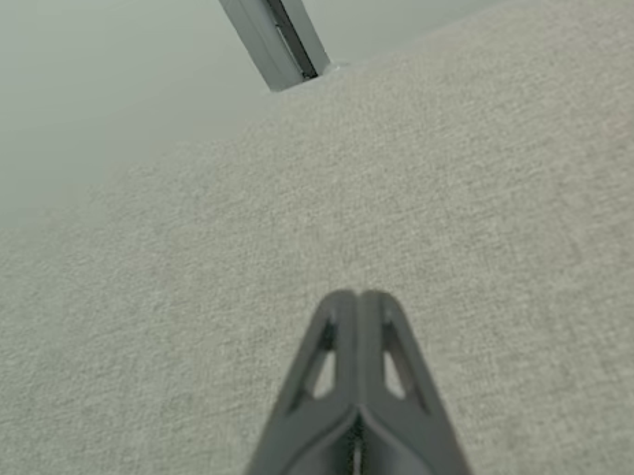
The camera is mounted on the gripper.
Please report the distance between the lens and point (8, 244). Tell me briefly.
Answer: The depth of point (8, 244) is 39.5 cm.
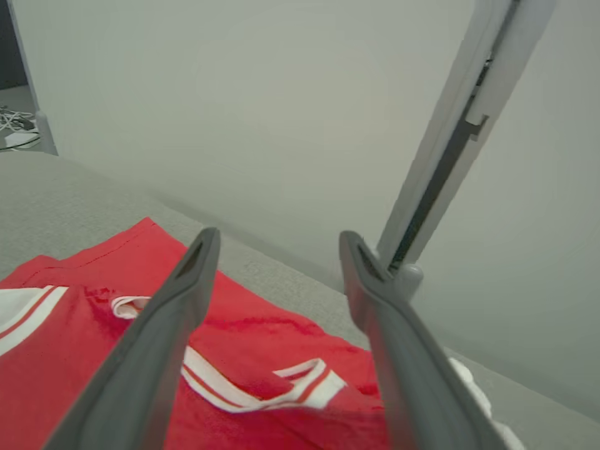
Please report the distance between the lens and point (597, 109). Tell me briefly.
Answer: The depth of point (597, 109) is 35.2 cm.
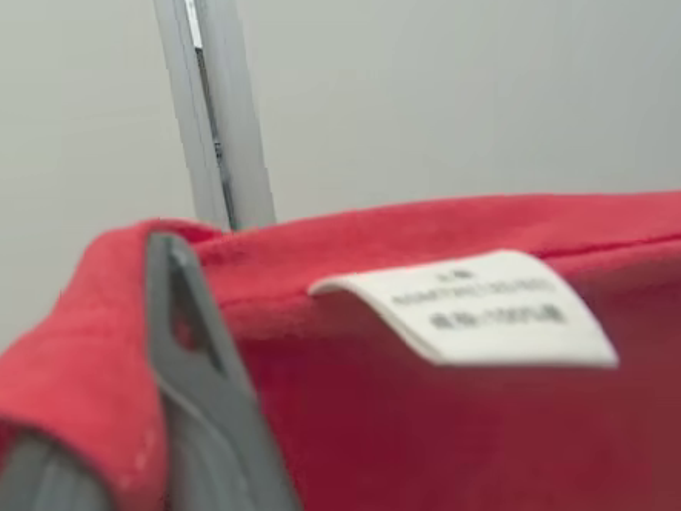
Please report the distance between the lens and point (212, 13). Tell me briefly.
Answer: The depth of point (212, 13) is 68.7 cm.
